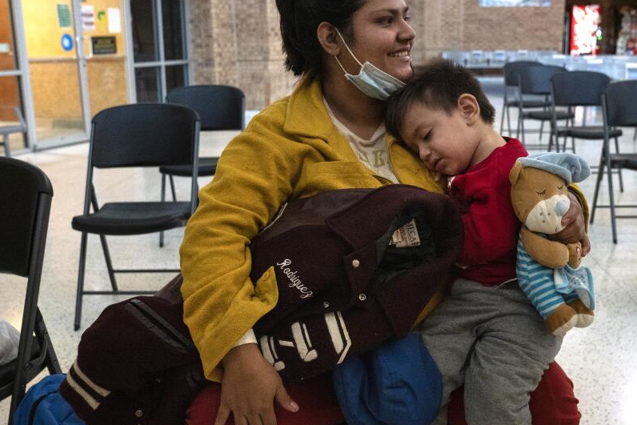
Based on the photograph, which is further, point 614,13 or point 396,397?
point 614,13

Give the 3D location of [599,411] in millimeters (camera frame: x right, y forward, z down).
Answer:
(900, 2302, 637)

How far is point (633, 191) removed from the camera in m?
5.68

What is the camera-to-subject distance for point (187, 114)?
3388 millimetres

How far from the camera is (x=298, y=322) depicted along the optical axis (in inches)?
48.1

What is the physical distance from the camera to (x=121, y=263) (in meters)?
4.06

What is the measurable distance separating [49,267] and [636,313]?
294 centimetres

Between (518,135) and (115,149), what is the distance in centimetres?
584

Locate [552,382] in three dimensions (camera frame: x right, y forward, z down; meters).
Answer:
(0.42, 1.28, 0.30)

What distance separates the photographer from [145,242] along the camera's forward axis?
450cm

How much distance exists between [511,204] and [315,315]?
1.33 ft

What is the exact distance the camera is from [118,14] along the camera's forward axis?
9.84 m

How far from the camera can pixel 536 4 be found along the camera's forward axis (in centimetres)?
1898

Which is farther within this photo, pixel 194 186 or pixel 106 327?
pixel 194 186

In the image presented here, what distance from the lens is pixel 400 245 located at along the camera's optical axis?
1.28m

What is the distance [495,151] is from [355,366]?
1.57 ft

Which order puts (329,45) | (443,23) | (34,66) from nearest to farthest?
(329,45) → (34,66) → (443,23)

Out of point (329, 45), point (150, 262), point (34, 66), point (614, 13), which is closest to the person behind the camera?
point (329, 45)

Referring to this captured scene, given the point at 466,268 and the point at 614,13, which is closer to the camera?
the point at 466,268

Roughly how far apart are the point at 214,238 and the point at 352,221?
9.3 inches

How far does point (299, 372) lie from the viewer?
120cm

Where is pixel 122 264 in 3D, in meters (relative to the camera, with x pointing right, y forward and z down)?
(-1.05, 4.04, 0.28)

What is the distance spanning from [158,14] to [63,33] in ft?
5.52
